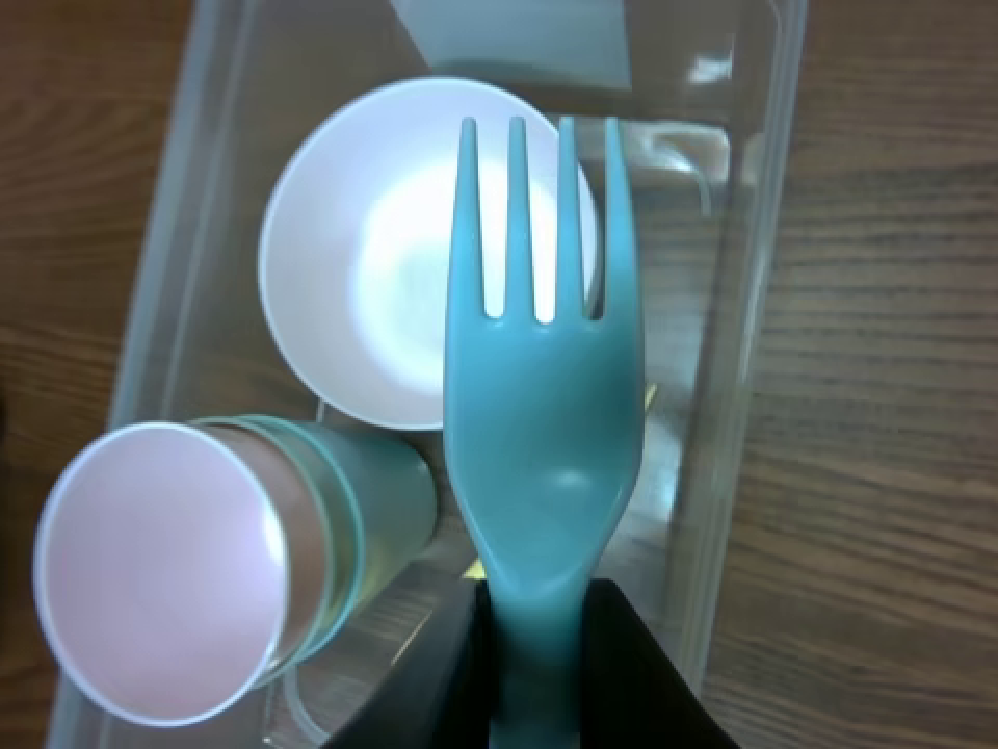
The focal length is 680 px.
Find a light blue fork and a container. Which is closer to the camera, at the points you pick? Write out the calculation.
Light blue fork: pixel (543, 381), depth ≈ 8.7 cm
Container: pixel (678, 65), depth ≈ 27.6 cm
Comparison: 8.7 < 27.6
Closer: light blue fork
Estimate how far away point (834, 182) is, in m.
0.26
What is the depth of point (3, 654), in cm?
33.4
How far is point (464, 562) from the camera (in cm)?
27.9
